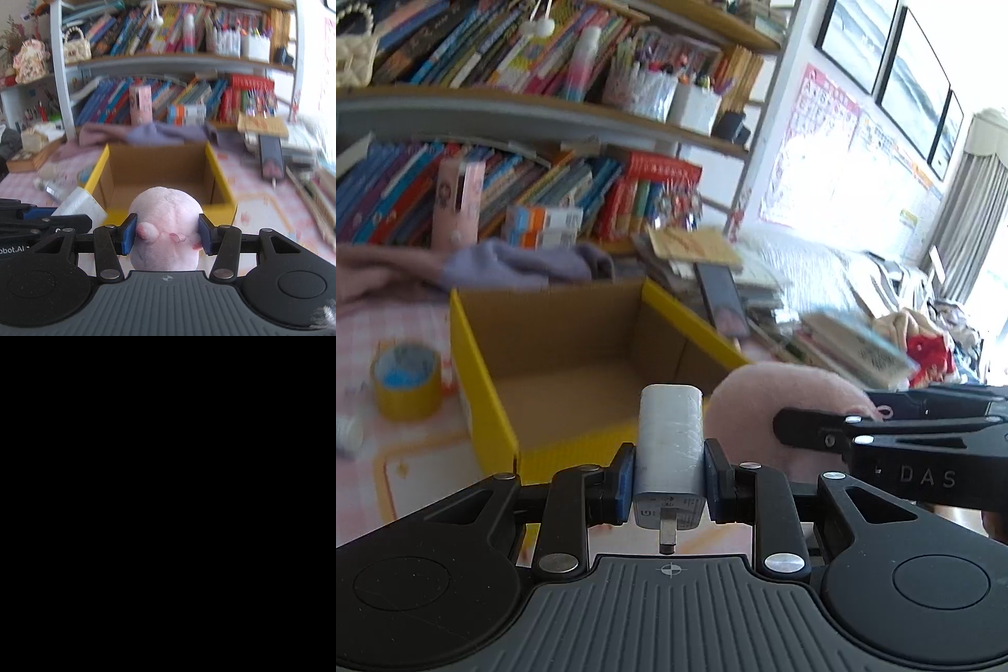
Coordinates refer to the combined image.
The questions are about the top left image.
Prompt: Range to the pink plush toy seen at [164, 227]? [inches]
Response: ~4.6 inches

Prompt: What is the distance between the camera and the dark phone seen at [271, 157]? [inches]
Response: ~20.6 inches

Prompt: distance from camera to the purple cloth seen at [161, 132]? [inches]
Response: ~26.7 inches

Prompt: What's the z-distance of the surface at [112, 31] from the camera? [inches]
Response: ~23.5 inches

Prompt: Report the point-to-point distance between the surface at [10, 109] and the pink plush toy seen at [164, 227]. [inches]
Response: ~43.4 inches

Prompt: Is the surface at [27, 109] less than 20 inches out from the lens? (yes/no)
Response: no

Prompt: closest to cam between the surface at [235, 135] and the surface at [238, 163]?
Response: the surface at [238, 163]

